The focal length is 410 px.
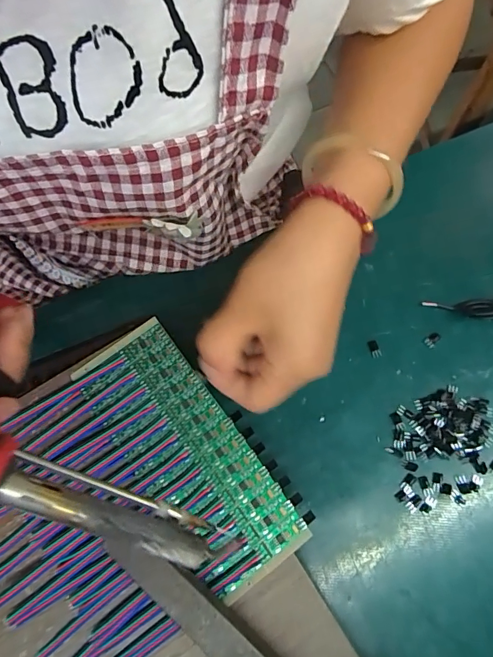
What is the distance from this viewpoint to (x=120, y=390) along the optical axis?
0.264 metres

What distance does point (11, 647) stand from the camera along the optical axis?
0.228m

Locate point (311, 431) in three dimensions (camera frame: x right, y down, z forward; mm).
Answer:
(46, 72, 290)

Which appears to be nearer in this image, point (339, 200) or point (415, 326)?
point (339, 200)

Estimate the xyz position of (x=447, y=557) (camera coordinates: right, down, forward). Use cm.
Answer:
(13.1, 15.0, 27.1)

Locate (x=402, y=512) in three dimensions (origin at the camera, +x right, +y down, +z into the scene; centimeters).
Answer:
(10.3, 12.2, 27.5)

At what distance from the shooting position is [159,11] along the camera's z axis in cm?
15.3

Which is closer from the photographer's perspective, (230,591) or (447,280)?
(230,591)

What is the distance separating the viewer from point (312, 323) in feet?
0.708

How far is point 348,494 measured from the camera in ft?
0.915

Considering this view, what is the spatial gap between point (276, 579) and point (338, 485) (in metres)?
0.072

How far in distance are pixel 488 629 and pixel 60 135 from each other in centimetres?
37.0

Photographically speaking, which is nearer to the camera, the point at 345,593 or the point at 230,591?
the point at 230,591

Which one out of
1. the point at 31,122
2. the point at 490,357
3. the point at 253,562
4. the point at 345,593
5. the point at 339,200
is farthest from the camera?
the point at 490,357

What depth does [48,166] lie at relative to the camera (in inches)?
7.49

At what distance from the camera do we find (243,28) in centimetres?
16.5

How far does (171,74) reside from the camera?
170mm

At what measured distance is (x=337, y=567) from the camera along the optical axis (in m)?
0.269

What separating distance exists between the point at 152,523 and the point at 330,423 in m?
0.154

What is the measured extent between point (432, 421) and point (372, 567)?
0.104 meters

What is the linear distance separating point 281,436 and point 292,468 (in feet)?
0.072

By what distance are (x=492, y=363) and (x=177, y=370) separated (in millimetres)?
225

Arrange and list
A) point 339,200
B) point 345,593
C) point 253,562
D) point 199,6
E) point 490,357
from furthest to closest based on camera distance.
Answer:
point 490,357, point 345,593, point 253,562, point 339,200, point 199,6
